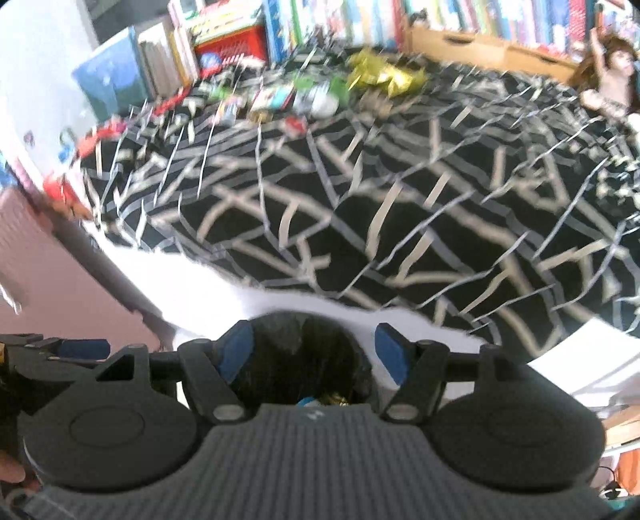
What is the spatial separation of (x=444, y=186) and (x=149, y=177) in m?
0.416

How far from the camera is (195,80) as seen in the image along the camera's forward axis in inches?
27.94

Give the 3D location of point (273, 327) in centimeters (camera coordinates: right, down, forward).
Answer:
(-8.0, 13.4, 53.5)

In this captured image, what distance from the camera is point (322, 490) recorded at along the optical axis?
36 mm

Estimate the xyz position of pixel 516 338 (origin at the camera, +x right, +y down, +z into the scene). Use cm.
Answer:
(22.3, 9.4, 27.1)

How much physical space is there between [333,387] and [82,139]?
748 mm

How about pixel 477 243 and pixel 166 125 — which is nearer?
pixel 477 243

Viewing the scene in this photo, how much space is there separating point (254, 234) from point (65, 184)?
0.462m

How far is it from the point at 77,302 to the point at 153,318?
40.0cm

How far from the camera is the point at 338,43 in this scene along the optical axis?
638 mm

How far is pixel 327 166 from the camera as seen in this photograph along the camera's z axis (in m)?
0.334

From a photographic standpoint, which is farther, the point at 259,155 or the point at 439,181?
the point at 259,155

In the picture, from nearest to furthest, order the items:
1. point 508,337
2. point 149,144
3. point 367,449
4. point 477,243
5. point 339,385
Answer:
1. point 367,449
2. point 477,243
3. point 508,337
4. point 149,144
5. point 339,385

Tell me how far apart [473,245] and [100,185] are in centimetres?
54.3

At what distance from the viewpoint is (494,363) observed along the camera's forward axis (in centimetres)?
7.0

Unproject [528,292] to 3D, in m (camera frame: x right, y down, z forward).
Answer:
(0.207, 0.037, 0.238)

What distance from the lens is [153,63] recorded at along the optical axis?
1.785 feet

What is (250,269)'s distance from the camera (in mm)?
367

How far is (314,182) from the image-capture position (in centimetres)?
31.6

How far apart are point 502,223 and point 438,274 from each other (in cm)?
7.9

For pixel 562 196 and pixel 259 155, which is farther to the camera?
pixel 259 155

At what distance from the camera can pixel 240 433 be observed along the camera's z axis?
1.93 inches

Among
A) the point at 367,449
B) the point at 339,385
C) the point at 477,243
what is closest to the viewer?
the point at 367,449
